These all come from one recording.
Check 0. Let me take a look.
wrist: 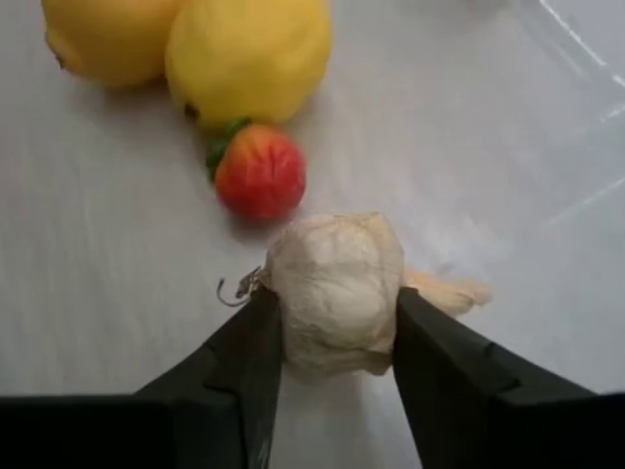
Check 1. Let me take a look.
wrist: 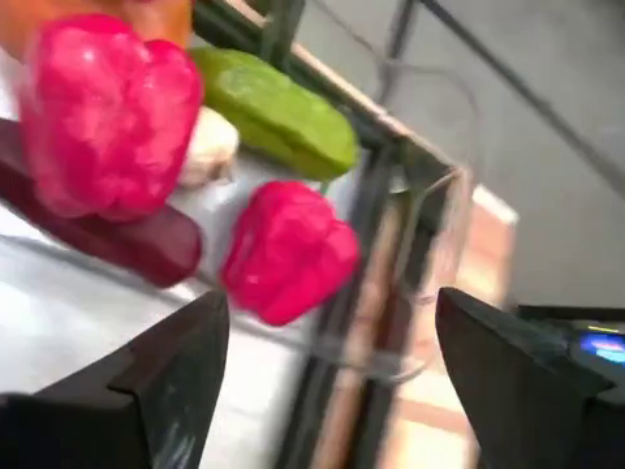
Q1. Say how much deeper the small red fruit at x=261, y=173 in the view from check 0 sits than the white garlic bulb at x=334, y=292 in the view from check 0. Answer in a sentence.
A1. The small red fruit at x=261, y=173 in the view from check 0 sits 4.0 centimeters further back.

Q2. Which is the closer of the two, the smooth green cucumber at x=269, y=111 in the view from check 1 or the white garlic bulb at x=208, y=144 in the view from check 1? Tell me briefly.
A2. Closer: the white garlic bulb

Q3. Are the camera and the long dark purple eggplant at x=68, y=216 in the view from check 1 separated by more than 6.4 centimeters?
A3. Yes

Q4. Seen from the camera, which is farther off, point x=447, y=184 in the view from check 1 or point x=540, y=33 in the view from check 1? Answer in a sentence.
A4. That would be point x=540, y=33 in the view from check 1.

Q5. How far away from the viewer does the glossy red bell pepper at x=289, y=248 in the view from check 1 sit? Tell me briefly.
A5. Roughly 23.4 centimeters.

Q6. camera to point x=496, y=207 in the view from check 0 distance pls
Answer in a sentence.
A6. That's 16.6 centimeters.

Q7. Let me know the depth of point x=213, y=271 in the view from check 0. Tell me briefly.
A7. 15.2 centimeters, roughly.

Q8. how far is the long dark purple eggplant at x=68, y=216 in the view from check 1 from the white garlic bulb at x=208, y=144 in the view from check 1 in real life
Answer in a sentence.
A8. That's roughly 7.5 centimeters.

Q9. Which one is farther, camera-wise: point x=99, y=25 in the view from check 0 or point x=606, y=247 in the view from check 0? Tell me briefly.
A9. Probably point x=606, y=247 in the view from check 0.

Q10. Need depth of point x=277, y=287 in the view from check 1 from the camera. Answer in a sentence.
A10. It's about 23.6 centimeters away.

